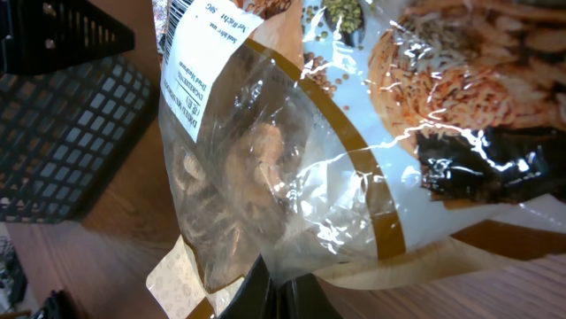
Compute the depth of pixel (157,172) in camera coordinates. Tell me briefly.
The distance from the camera to pixel (157,172) is 55.0 cm.

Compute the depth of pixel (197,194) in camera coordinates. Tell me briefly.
The distance from the camera to pixel (197,194) is 13.6 cm.

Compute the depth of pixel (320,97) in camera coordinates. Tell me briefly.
The distance from the camera to pixel (320,97) is 8.9 cm.

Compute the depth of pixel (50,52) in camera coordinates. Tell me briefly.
The distance from the camera to pixel (50,52) is 18.7 cm.

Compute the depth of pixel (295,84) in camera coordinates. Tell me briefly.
The distance from the camera to pixel (295,84) is 9.3 cm.

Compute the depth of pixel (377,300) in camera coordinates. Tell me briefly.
The distance from the camera to pixel (377,300) is 30.9 cm.

